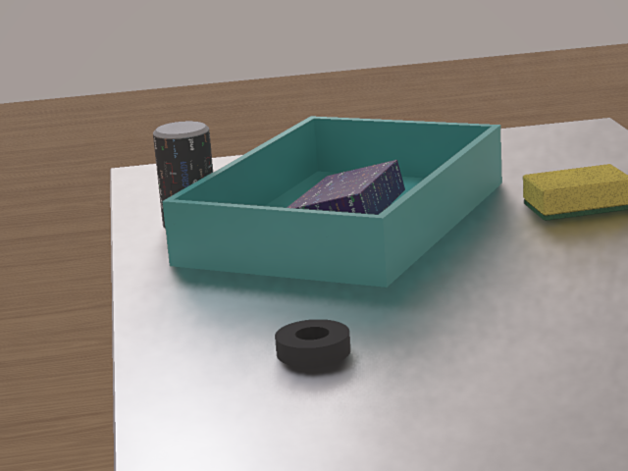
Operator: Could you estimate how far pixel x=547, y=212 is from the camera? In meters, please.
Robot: 1.67 m.
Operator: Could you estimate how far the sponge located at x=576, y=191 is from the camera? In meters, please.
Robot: 1.67 m.
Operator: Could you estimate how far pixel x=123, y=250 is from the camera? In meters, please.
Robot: 1.67 m.
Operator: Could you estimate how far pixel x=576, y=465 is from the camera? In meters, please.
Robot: 1.11 m.
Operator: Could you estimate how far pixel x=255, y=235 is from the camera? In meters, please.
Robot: 1.55 m.
